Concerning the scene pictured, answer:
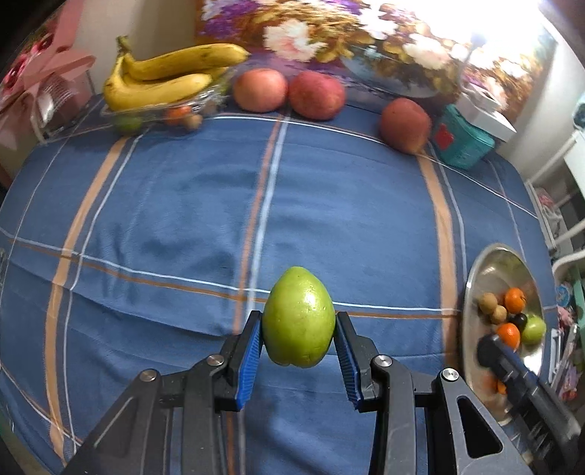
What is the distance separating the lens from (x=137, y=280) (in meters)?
0.171

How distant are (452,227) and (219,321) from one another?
0.274 metres

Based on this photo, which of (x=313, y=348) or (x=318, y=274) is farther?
(x=318, y=274)

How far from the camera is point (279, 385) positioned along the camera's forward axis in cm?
15.1

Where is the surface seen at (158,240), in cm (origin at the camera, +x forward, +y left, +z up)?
(18.9, 12.6, -0.1)

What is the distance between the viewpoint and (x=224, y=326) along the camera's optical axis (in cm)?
16.6

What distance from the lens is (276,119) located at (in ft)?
0.910

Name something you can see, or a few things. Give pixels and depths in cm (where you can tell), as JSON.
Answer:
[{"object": "teal box", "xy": [464, 147], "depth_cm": 25.7}, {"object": "green guava", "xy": [299, 317], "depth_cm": 9.7}, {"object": "clear tray", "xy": [158, 113]}]

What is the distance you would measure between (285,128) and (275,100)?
4.7 centimetres

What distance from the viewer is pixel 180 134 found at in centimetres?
25.2

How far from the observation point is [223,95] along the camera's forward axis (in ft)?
0.844

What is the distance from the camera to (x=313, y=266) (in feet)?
0.648

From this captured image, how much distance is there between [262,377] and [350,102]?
1.272 ft

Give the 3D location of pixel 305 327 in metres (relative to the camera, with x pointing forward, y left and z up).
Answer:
(0.096, -0.006, -0.040)

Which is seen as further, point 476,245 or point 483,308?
point 476,245

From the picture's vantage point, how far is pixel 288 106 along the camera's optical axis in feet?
0.971

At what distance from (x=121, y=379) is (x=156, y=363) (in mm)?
46

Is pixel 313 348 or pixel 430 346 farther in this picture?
pixel 430 346
